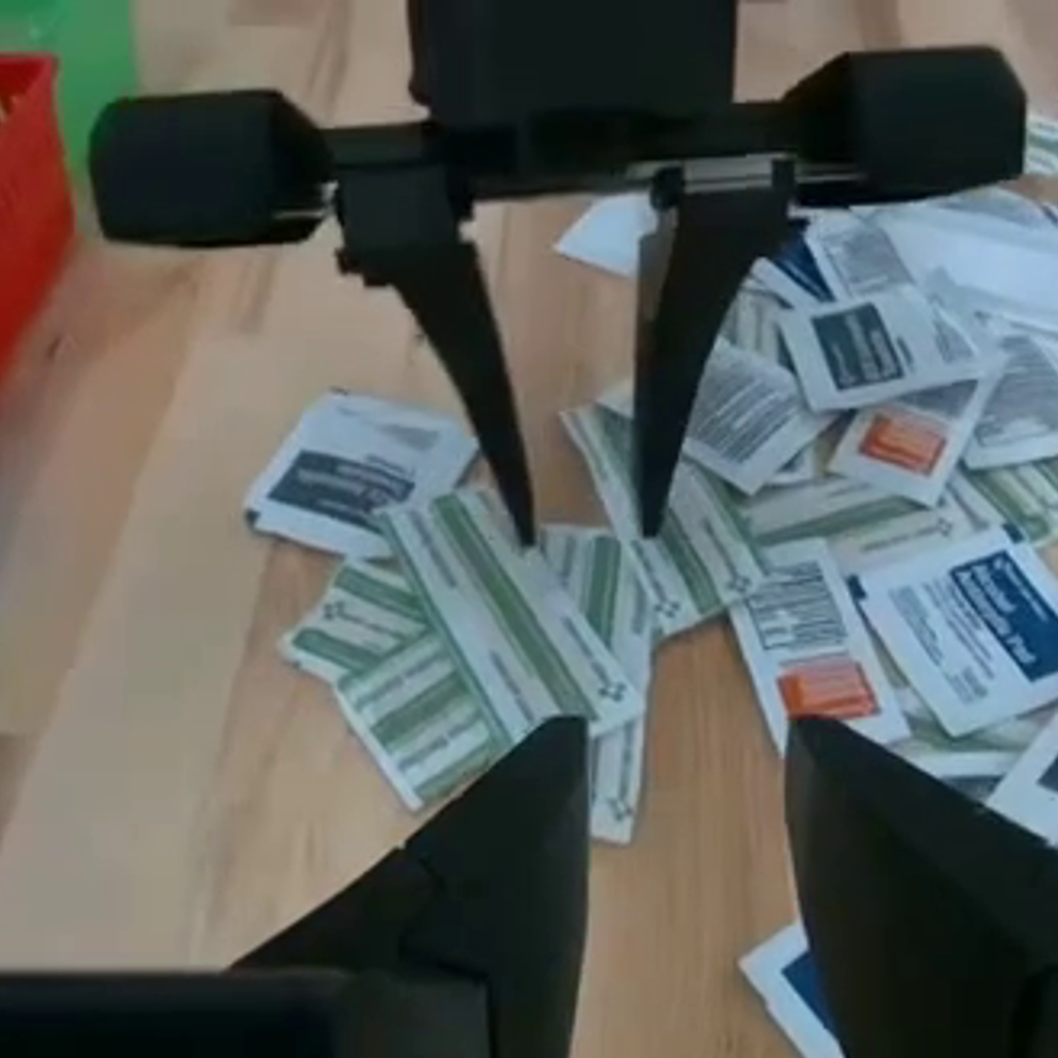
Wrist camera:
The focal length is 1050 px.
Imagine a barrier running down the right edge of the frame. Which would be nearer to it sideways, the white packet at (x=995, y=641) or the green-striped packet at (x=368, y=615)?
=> the white packet
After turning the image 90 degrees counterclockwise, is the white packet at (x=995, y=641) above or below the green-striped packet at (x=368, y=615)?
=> above
